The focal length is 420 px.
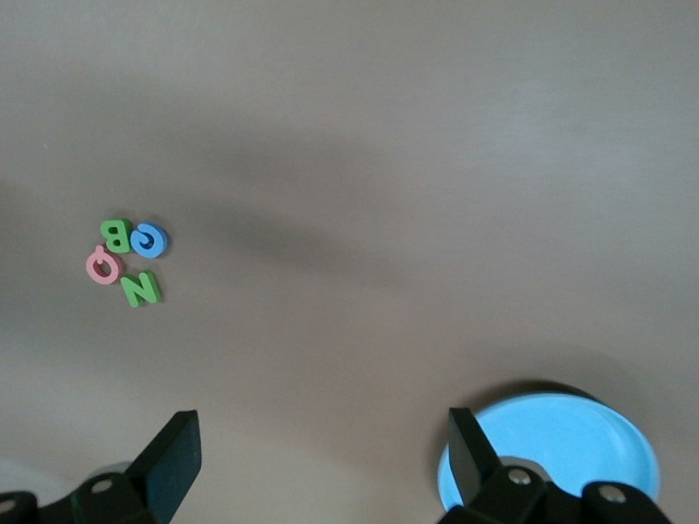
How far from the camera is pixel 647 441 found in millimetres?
374

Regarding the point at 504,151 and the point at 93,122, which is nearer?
the point at 504,151

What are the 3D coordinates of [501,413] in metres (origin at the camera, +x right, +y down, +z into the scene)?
(0.143, 0.143, 0.403)

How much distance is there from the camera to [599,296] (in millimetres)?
369

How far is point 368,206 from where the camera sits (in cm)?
36.7

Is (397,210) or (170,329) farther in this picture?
(170,329)

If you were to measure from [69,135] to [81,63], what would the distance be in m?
0.06

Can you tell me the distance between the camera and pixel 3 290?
428 millimetres

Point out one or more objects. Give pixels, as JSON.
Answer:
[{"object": "blue plate", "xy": [546, 460]}]

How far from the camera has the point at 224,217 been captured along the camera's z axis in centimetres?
38.3

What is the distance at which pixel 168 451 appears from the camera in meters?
0.12

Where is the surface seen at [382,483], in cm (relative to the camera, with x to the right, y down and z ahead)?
(3.3, 23.5, 45.0)

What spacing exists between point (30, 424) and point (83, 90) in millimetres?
376

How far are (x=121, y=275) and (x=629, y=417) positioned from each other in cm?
50.7

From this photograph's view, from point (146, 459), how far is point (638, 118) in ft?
1.27

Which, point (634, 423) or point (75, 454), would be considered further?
point (75, 454)

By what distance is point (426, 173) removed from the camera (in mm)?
354

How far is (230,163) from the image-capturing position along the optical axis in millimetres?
368
